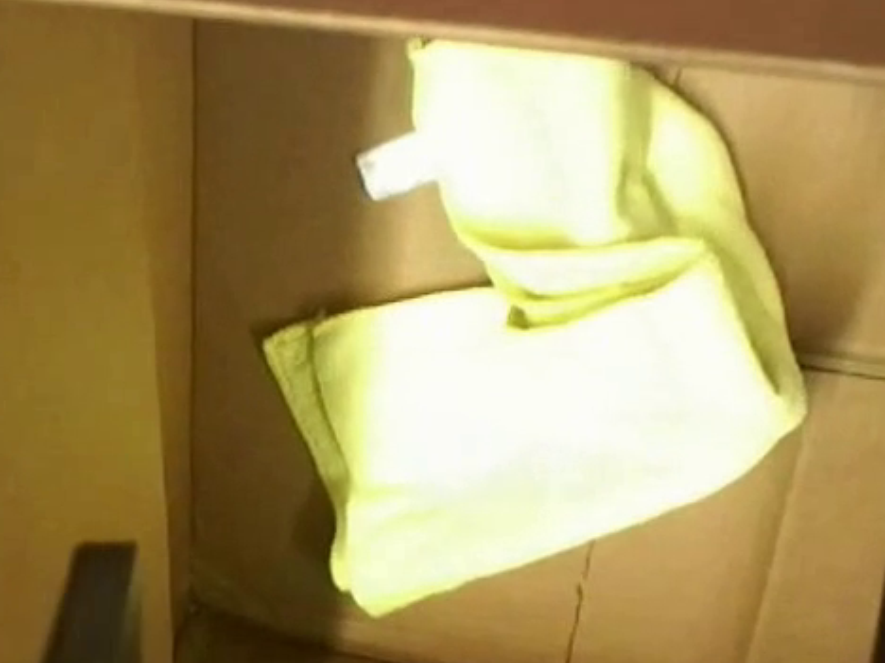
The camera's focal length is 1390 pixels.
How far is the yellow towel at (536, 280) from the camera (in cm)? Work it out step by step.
True span ≈ 19.1 cm
Opposite edges: (272, 373), (743, 209)
Span in pixels = √((743 - 272)² + (373 - 209)²) = 499 px
Depth = focal length · true span / span in pixels = 1390 · 19.1 / 499 = 53.2 cm
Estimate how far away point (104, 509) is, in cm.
47.0
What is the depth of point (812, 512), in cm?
53.4
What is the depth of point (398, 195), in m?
0.522
